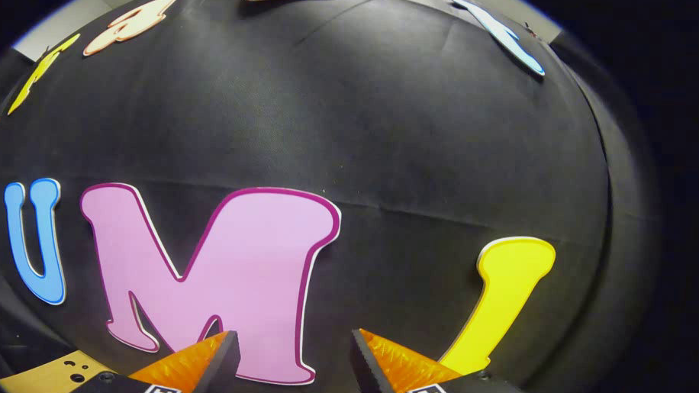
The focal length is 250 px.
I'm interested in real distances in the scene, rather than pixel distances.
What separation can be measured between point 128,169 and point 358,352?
31.9cm

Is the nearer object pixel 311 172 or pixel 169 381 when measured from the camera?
pixel 169 381

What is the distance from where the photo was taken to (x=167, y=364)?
0.197 feet

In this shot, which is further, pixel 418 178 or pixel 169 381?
pixel 418 178

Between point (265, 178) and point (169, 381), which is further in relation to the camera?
point (265, 178)

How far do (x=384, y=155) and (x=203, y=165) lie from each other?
18.4 centimetres

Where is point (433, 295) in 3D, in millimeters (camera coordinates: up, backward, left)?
(-121, -247, -101)

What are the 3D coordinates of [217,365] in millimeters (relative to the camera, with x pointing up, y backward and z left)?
(-86, -73, 56)

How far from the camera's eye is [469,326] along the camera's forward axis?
25.4 cm

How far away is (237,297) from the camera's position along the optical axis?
0.221 meters

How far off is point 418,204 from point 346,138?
0.332ft

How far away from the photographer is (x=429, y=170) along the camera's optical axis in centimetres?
24.3

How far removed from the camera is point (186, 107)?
21.6 centimetres

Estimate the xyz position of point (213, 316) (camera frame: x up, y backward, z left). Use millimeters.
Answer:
(-155, -217, 152)

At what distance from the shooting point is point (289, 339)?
22.9cm

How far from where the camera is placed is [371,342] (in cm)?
11.4

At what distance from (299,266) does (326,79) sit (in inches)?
8.82

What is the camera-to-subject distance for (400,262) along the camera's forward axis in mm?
241

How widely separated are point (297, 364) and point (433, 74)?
1.425 feet

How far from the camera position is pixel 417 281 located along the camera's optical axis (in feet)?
0.801

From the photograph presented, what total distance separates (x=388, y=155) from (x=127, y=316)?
1.393 feet
